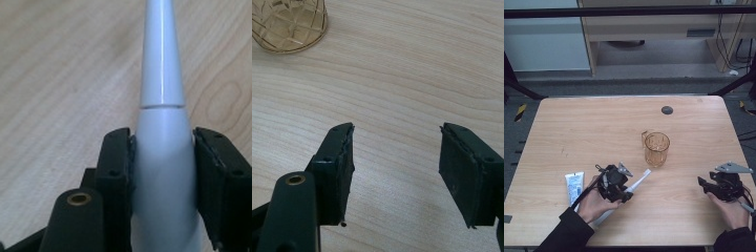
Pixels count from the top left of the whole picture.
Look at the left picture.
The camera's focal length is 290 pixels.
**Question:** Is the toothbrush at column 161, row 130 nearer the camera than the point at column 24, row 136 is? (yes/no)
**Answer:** Yes

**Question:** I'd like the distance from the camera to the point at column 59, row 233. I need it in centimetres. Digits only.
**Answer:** 5.9

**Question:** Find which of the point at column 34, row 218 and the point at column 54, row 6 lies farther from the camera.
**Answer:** point at column 54, row 6

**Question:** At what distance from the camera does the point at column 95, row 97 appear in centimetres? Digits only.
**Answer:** 14.0

